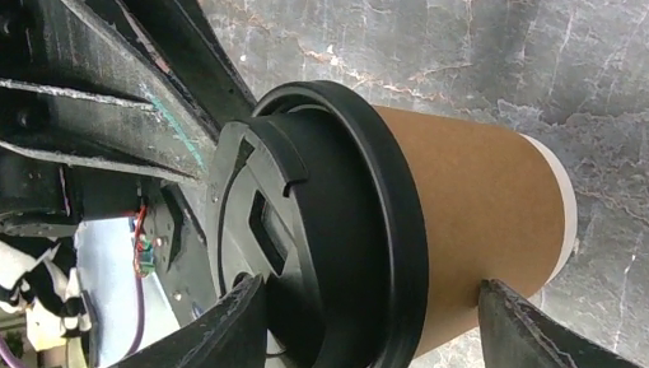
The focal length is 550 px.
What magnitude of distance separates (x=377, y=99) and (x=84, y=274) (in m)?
0.808

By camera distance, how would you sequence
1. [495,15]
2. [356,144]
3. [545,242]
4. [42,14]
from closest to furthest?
[356,144]
[545,242]
[42,14]
[495,15]

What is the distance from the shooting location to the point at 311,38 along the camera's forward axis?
310mm

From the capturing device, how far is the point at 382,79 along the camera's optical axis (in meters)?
0.261

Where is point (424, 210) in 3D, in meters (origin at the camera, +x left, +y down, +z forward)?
(-0.023, 0.006, 0.127)

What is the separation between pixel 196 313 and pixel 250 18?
25.9 cm

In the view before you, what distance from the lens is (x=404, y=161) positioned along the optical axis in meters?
0.124

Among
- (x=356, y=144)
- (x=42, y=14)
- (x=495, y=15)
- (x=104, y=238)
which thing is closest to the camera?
(x=356, y=144)

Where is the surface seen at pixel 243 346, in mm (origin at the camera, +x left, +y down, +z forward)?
(16, 33, 110)

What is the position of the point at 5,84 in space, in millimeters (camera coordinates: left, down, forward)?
(96, -30, 181)

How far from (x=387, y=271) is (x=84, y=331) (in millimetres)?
959

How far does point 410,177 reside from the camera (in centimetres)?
12.3

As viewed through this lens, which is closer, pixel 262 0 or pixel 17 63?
pixel 17 63

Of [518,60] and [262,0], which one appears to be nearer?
[518,60]

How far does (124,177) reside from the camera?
0.546 meters

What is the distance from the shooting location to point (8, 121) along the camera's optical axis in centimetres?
18.9

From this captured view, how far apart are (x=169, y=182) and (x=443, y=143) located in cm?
42.1

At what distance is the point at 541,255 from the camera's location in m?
0.157

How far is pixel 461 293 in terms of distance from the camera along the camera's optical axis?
0.438ft

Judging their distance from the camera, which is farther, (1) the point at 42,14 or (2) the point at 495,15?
(2) the point at 495,15

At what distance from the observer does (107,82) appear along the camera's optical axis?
0.600ft

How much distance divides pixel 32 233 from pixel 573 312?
0.491m

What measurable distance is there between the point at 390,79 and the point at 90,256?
2.457ft
